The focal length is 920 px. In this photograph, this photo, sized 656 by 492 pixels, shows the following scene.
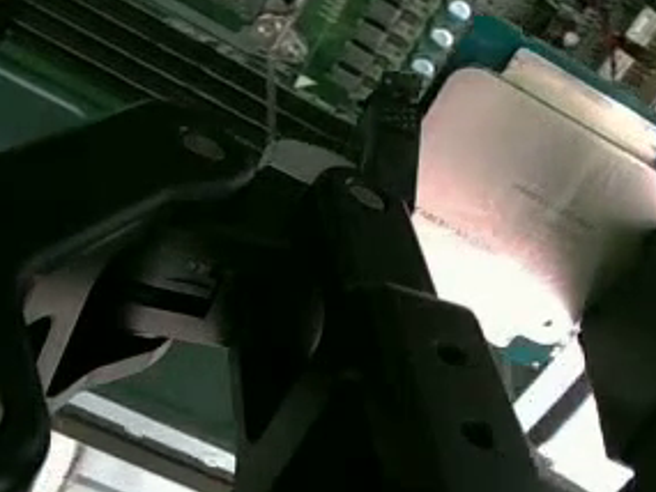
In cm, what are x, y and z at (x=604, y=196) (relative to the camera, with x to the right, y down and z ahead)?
(4.4, -0.8, 14.2)

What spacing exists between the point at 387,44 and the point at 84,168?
0.264m

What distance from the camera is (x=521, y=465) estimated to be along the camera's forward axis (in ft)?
0.243

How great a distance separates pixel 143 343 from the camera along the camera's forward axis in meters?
0.106

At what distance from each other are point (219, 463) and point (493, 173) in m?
0.156

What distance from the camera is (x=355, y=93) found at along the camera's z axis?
14.19 inches

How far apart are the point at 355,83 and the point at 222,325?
0.256 metres

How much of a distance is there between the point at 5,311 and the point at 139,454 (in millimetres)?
203

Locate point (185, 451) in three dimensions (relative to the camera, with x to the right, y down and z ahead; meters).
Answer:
(-0.040, 0.059, 0.267)

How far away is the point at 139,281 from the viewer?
4.10 inches

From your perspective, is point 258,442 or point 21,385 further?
point 258,442

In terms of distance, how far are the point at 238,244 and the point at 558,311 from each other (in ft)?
0.235

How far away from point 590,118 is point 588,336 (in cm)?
3.9

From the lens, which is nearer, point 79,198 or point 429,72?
point 79,198

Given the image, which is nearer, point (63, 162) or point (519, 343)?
point (63, 162)

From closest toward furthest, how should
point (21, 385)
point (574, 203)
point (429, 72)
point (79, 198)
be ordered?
point (21, 385) → point (79, 198) → point (574, 203) → point (429, 72)

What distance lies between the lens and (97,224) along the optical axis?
0.090 metres

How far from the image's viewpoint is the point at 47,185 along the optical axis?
0.301 ft

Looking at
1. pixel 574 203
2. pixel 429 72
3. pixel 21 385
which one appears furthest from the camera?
pixel 429 72

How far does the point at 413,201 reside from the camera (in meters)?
0.121

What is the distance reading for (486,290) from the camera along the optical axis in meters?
0.154

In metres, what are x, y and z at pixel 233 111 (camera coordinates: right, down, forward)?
(-0.036, -0.053, 0.371)

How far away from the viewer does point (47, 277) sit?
85 millimetres
